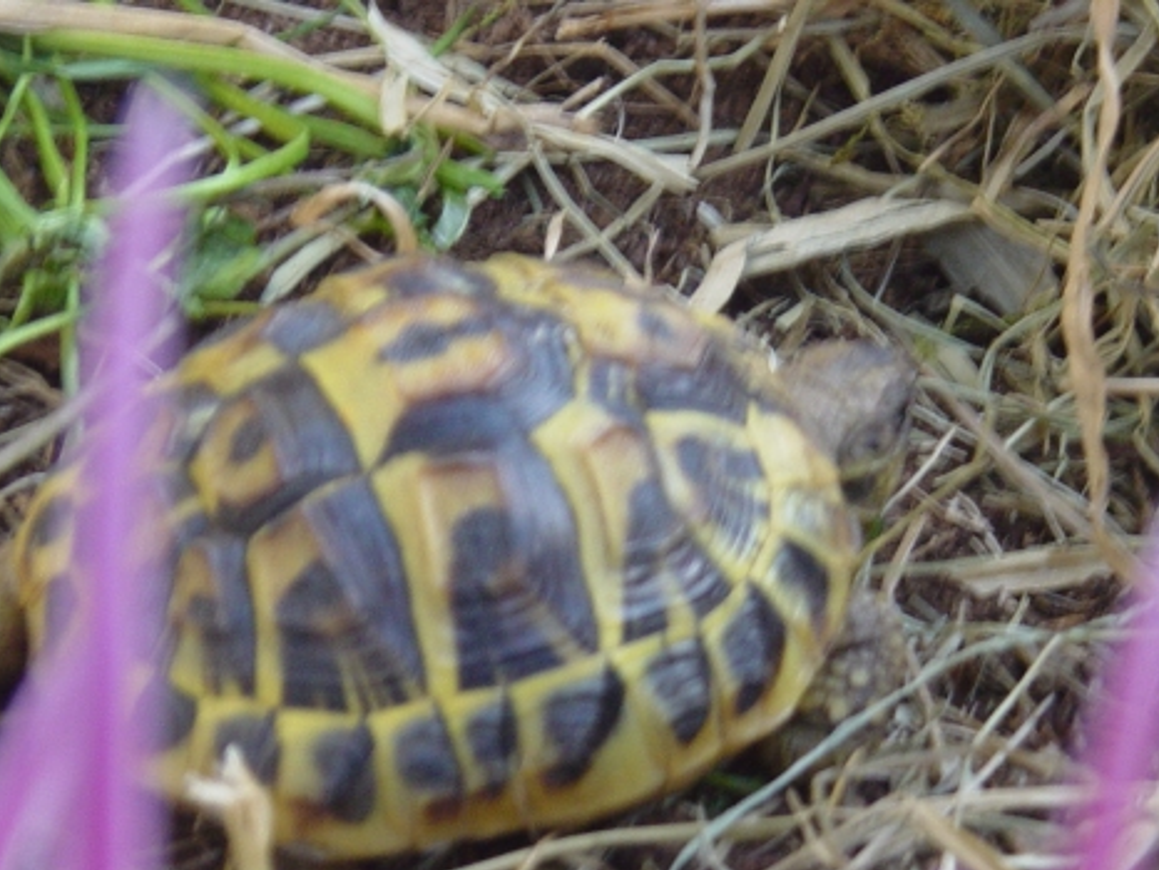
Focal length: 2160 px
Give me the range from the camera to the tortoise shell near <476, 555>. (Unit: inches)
About 13 inches from the camera.
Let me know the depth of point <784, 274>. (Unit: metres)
About 0.42 metres from the camera.
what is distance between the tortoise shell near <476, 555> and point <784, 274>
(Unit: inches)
Best guess: 5 inches.
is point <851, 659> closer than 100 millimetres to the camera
No.
